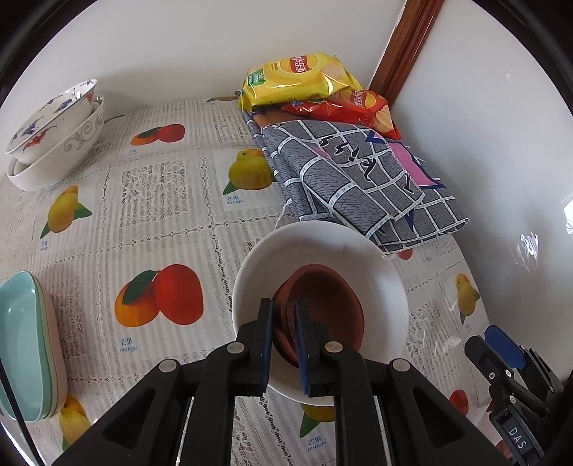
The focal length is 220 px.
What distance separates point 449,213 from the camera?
0.24 meters

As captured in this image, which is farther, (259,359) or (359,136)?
(359,136)

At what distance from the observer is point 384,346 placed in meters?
0.13

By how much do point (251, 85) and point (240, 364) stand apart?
34.2 cm

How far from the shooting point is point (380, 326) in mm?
144

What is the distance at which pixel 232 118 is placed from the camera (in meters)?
0.30

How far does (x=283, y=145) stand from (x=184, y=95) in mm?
276

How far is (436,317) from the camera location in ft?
0.68

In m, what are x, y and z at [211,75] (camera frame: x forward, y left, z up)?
(0.296, 0.131, 0.321)

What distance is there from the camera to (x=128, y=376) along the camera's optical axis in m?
0.12

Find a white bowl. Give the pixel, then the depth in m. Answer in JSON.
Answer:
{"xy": [318, 247], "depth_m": 0.160}

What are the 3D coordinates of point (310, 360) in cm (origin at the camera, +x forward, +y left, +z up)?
(6.5, -0.9, -3.6)

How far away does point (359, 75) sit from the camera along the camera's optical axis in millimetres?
388

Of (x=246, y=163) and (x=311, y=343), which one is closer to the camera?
(x=311, y=343)

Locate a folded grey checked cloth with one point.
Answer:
[358, 183]

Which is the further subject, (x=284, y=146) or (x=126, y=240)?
(x=284, y=146)

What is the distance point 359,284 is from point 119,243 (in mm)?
218

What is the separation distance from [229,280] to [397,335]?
138mm

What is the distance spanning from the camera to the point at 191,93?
0.31m
